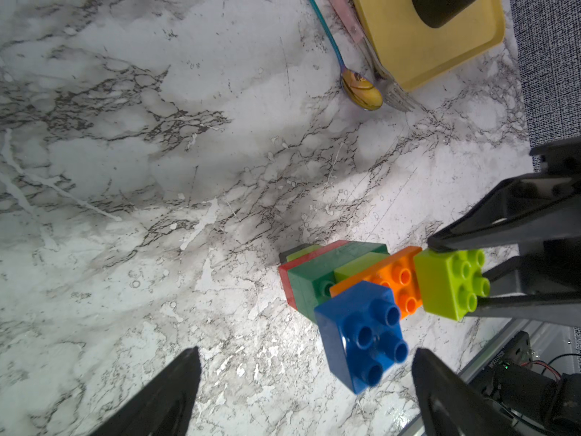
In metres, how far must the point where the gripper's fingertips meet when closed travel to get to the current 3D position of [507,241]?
0.114

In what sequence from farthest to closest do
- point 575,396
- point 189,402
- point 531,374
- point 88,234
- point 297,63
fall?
point 531,374 → point 575,396 → point 297,63 → point 88,234 → point 189,402

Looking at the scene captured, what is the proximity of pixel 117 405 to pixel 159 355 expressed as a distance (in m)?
0.038

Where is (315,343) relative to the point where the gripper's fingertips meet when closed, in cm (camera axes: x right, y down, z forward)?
(2.1, 6.8, 15.1)

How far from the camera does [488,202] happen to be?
0.481 ft

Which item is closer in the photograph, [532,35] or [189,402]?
[189,402]

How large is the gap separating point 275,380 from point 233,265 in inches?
4.37

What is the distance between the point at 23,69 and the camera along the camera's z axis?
163mm

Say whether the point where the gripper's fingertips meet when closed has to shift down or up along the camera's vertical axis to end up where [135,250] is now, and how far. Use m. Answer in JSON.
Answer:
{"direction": "up", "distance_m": 0.029}

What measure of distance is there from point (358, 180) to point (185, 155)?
176mm

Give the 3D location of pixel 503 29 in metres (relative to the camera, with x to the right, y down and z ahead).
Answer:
(0.347, -0.287, 0.384)

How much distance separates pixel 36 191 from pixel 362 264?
0.209m

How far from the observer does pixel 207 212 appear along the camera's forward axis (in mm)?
206

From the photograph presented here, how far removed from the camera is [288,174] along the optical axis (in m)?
0.236

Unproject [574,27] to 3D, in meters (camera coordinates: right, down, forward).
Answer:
(0.477, -0.300, 0.389)

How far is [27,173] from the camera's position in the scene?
16.3cm

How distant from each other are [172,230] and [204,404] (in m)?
0.137

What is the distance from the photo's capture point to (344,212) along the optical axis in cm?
26.2

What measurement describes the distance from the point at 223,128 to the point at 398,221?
8.71 inches

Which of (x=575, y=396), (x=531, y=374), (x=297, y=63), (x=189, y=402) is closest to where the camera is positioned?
(x=189, y=402)

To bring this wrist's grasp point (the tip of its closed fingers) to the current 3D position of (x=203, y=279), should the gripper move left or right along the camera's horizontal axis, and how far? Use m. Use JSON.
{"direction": "left", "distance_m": 0.076}

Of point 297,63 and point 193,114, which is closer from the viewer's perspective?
point 193,114

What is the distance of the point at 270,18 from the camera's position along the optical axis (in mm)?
229

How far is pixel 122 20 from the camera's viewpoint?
0.184 metres

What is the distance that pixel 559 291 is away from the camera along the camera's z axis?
120 mm

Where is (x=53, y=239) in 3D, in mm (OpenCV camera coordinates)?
(-154, 14, 167)
